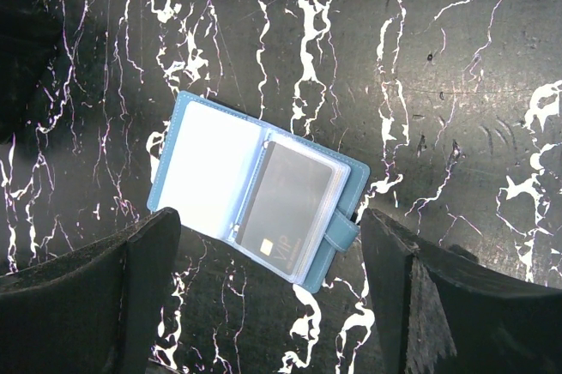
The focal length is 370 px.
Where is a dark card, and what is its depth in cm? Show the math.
Pixel: (293, 180)
Endpoints: (265, 259), (302, 154)
Apparent span = √((302 − 265)² + (259 − 154)²) = 111 px
True span ≈ 8.4 cm
Distance from the camera = focal length × true span / apparent span = 370 × 8.4 / 111 = 28.0 cm
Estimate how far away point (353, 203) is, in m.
0.262
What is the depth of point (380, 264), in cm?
11.8
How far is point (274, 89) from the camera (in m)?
0.280
